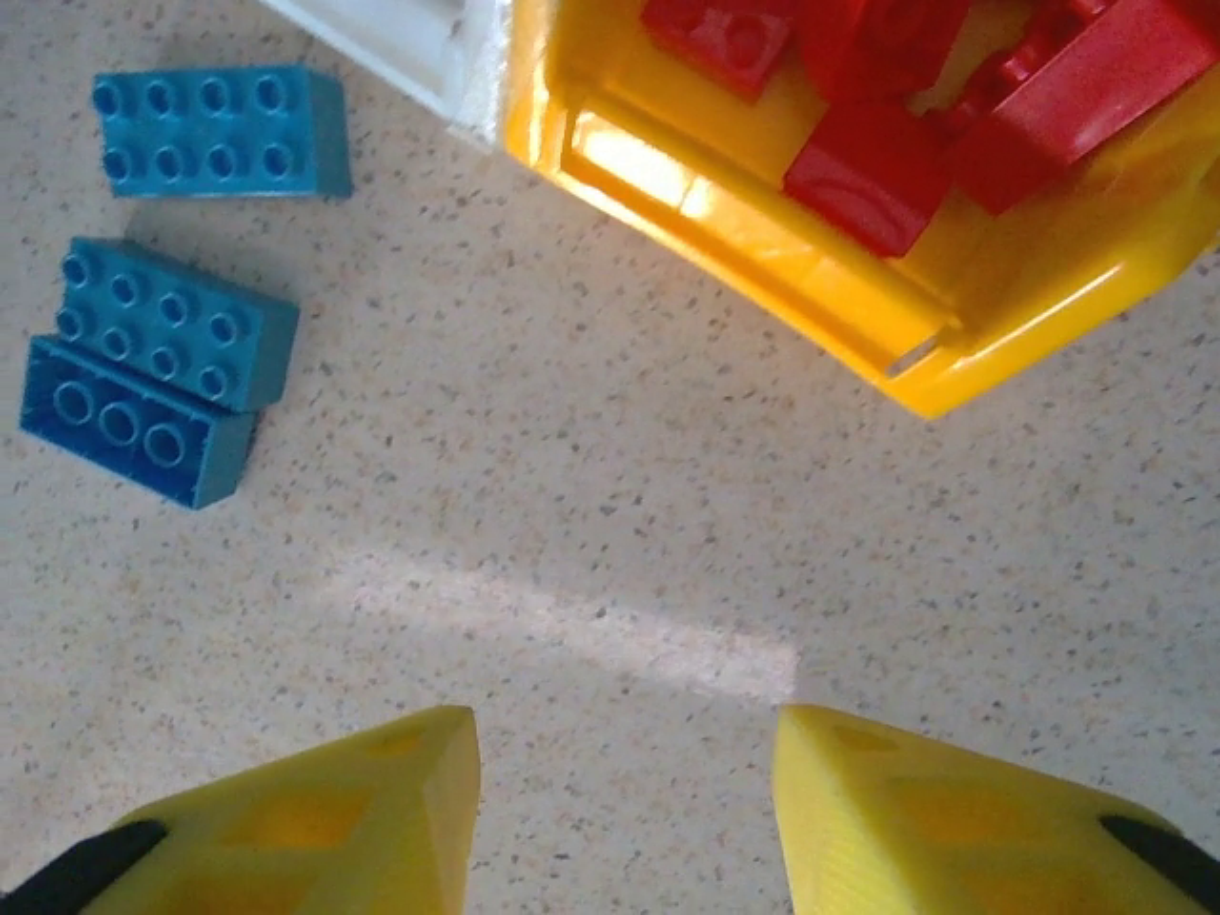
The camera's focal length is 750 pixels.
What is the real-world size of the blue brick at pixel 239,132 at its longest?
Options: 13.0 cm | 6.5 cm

6.5 cm

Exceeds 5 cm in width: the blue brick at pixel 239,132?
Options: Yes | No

No

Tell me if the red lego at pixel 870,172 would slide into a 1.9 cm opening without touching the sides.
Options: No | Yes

No

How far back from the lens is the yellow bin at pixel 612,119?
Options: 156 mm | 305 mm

156 mm

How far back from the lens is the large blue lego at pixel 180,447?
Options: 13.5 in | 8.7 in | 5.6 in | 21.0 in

8.7 in

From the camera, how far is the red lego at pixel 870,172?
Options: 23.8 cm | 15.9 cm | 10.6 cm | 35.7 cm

15.9 cm

